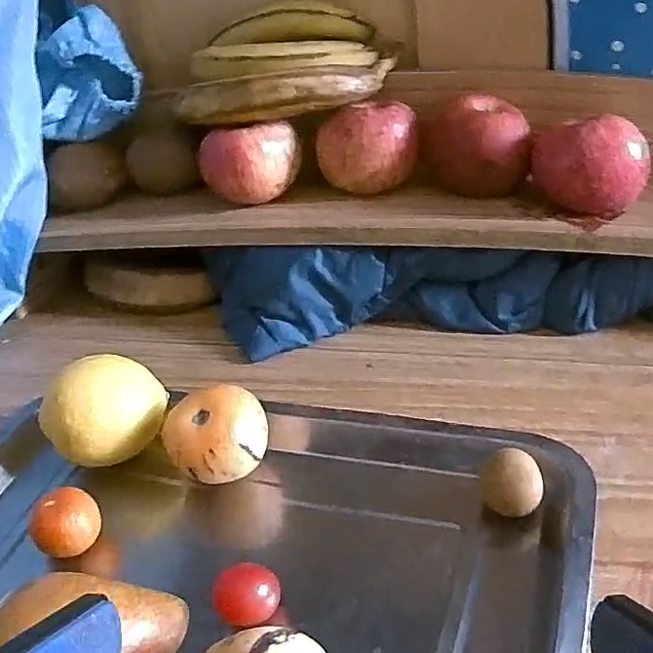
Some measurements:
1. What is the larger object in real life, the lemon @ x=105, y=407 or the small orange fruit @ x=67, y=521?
The lemon
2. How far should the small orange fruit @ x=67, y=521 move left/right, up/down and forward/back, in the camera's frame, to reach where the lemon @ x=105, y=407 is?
Right: 3 mm; up: 50 mm; forward: 44 mm
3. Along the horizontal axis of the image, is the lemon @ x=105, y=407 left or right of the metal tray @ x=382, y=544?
Left
